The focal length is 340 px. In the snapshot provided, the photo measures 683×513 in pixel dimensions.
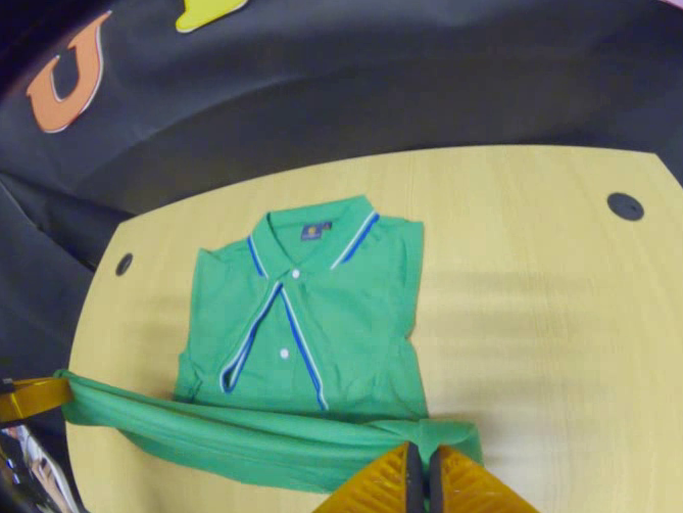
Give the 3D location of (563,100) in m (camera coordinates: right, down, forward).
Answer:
(0.282, -0.269, 0.335)

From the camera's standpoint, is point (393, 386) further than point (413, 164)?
No

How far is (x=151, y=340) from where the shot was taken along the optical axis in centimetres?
40.9

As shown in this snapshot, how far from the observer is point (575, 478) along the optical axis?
0.510ft

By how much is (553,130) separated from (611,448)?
1.575ft

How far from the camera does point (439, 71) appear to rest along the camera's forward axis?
1.130 feet

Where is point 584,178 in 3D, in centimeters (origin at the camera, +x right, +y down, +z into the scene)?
(32.7, -14.3, 35.8)

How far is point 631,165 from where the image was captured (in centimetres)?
35.0

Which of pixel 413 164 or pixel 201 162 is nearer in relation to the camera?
pixel 413 164

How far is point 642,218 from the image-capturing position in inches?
11.37

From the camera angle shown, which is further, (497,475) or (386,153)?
(386,153)

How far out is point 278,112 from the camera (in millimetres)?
433

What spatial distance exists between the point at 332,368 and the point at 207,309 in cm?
20.9

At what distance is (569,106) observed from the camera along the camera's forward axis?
34.0 cm

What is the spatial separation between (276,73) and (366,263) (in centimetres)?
31.6

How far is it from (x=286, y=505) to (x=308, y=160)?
1.732 ft

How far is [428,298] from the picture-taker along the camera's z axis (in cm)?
31.7

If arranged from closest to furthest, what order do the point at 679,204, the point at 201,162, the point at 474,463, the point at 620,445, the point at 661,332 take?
the point at 474,463 < the point at 620,445 < the point at 661,332 < the point at 679,204 < the point at 201,162

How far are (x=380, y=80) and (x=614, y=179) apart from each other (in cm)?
36.4

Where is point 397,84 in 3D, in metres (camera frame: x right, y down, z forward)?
(0.056, -0.261, 0.375)

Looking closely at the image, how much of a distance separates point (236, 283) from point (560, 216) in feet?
1.378

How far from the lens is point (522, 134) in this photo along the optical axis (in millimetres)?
412

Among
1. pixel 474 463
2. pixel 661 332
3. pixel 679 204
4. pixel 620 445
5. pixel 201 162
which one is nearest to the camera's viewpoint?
pixel 474 463
